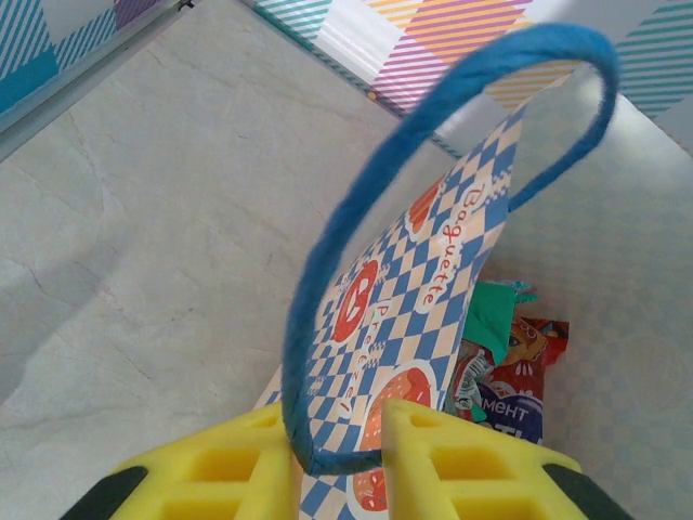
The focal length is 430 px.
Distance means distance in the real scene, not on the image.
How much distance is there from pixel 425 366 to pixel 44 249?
0.324m

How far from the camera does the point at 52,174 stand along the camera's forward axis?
351 mm

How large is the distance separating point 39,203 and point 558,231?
0.388 m

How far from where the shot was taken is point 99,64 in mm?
441

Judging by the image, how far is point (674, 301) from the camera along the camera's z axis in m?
0.263

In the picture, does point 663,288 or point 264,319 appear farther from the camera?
point 264,319

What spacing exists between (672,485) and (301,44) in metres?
0.553

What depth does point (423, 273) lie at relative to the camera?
7.00 inches

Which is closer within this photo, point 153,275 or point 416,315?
point 416,315

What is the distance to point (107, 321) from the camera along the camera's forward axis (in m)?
0.328

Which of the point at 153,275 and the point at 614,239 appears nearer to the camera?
the point at 614,239

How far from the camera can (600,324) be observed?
31.6cm

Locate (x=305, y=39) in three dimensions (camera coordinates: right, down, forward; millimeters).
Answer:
(-43, -278, 530)

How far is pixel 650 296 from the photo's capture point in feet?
0.897

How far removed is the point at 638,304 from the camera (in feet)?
0.937

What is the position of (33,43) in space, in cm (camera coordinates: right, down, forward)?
(-28.0, -19.8, 38.4)

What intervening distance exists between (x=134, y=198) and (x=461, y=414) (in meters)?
0.315
